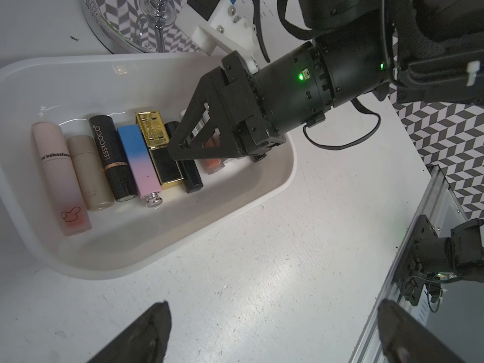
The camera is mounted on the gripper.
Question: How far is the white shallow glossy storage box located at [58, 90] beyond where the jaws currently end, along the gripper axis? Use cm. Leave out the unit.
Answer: 13.8

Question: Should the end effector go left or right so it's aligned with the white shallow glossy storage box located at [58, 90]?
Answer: left

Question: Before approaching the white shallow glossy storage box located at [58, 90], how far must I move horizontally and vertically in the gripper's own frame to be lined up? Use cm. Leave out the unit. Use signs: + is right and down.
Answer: (-17.7, -7.1)

